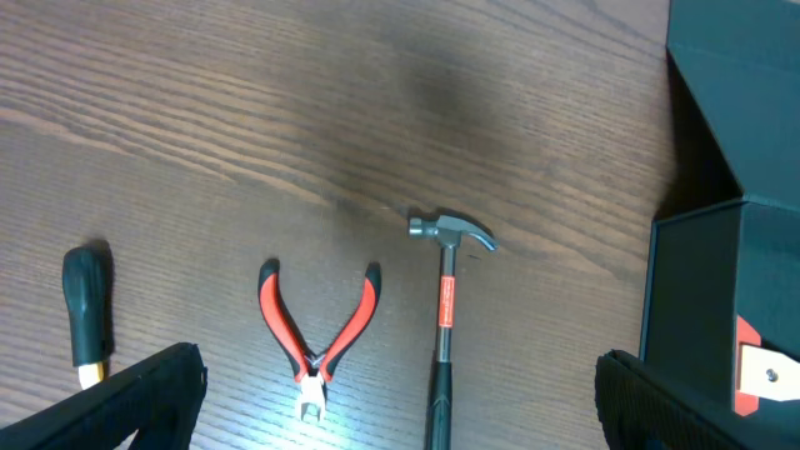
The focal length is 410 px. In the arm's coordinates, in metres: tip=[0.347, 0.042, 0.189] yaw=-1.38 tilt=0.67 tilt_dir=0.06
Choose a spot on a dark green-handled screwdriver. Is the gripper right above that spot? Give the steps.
Dark green-handled screwdriver: pixel (86, 311)
Going straight down, the gripper lands at: (372, 330)
Offset right in the image ≈ -0.185 m
Offset up in the image ≈ 0.010 m
Image right, in the arm's axes = (cos(yaw), sin(yaw)) = (cos(-1.38), sin(-1.38)) = (0.190, -0.982)
Image up, in the arm's axes = (-sin(yaw), cos(yaw)) = (0.982, 0.190)
Move = offset right * image right + offset up * image up = -0.185 * (0.190, -0.982) + 0.010 * (0.982, 0.190) = (-0.025, 0.184) m
New position = tip + move = (0.347, 0.042) + (-0.025, 0.184) = (0.322, 0.226) m
Length of the move = sqrt((-0.025)^2 + 0.184^2) = 0.186 m
Lined up (within 0.02 m)? 0.186 >= 0.02, so no
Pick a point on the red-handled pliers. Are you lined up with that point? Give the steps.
Red-handled pliers: pixel (298, 353)
Going straight down, the gripper lands at: (372, 330)
Offset right in the image ≈ -0.050 m
Offset up in the image ≈ -0.015 m
Image right, in the arm's axes = (cos(yaw), sin(yaw)) = (cos(-1.38), sin(-1.38)) = (0.190, -0.982)
Image up, in the arm's axes = (-sin(yaw), cos(yaw)) = (0.982, 0.190)
Move = offset right * image right + offset up * image up = -0.050 * (0.190, -0.982) + (-0.015) * (0.982, 0.190) = (-0.024, 0.046) m
New position = tip + move = (0.347, 0.042) + (-0.024, 0.046) = (0.323, 0.088) m
Length of the move = sqrt((-0.024)^2 + 0.046^2) = 0.052 m
Lined up (within 0.02 m)? 0.052 >= 0.02, so no
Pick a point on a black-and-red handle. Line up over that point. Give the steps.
Black-and-red handle: pixel (443, 326)
Going straight down, the gripper lands at: (372, 330)
Offset right in the image ≈ 0.048 m
Offset up in the image ≈ 0.003 m
Image right, in the arm's axes = (cos(yaw), sin(yaw)) = (cos(-1.38), sin(-1.38)) = (0.190, -0.982)
Image up, in the arm's axes = (-sin(yaw), cos(yaw)) = (0.982, 0.190)
Move = offset right * image right + offset up * image up = 0.048 * (0.190, -0.982) + 0.003 * (0.982, 0.190) = (0.012, -0.047) m
New position = tip + move = (0.347, 0.042) + (0.012, -0.047) = (0.359, -0.005) m
Length of the move = sqrt(0.012^2 + (-0.047)^2) = 0.049 m
Lined up already (within 0.02 m)? 0.049 >= 0.02, so no
